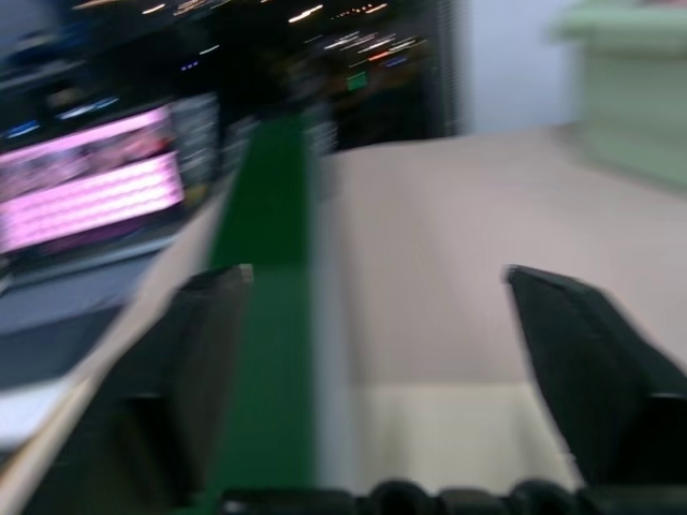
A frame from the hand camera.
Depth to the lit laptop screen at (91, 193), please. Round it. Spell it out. Sixty-two centimetres.
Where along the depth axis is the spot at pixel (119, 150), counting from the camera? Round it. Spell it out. Sixty-two centimetres.
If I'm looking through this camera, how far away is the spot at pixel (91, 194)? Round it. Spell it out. Sixty-two centimetres.
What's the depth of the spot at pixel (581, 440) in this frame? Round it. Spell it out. Eight centimetres.
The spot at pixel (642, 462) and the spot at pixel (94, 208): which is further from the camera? The spot at pixel (94, 208).
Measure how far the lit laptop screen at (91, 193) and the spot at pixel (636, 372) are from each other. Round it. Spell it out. Seventy centimetres.
